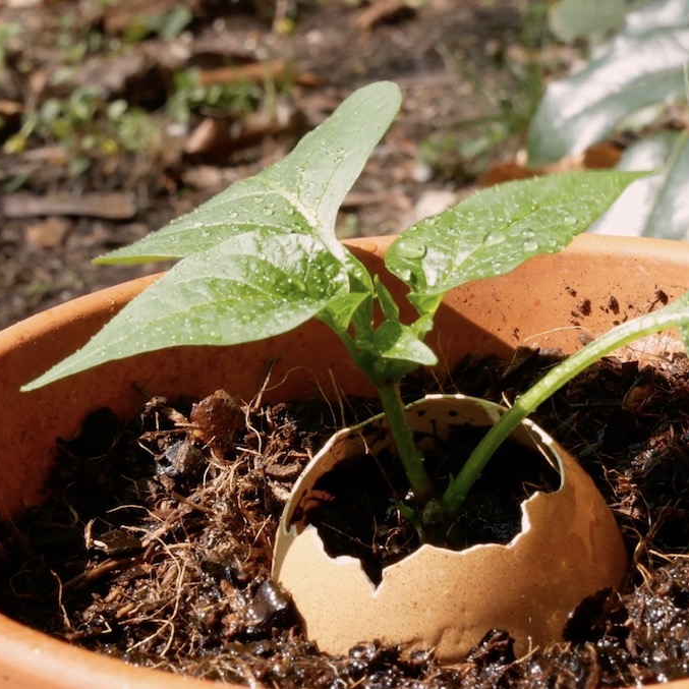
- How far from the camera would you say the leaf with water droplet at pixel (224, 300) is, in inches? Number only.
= 9.2
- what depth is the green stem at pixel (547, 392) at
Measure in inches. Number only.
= 9.5
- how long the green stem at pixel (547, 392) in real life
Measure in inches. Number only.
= 1.5
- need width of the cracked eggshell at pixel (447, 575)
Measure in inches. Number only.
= 1.8
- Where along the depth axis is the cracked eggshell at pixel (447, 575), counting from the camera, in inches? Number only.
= 9.4
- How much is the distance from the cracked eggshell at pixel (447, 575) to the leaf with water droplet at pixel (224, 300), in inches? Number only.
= 1.7
